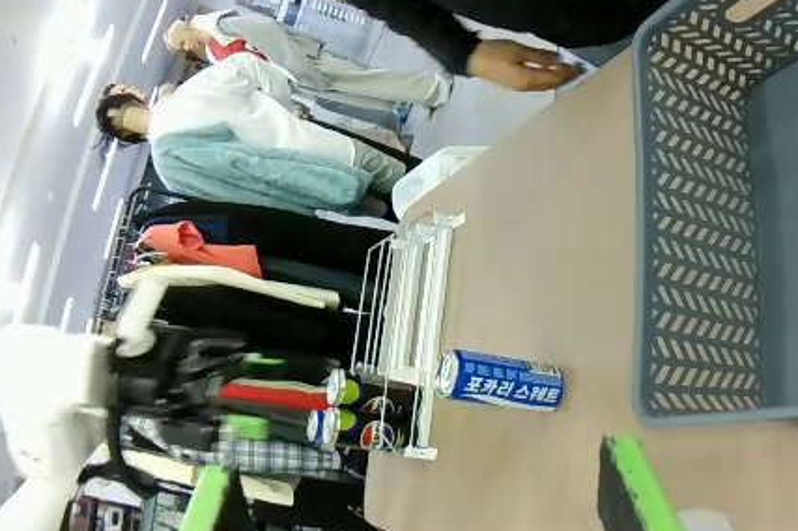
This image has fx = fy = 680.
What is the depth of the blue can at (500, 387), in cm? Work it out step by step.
True span: about 5.3 cm
Edge pixels: (498, 404), (505, 356)
Span in pixels = sqrt((505 - 498)^2 + (404 - 356)^2) = 49 px
Depth = focal length * true span / span in pixels = 680 * 5.3 / 49 = 73.6 cm
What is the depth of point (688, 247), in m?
0.476
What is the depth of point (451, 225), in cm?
113.7
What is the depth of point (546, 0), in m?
0.723
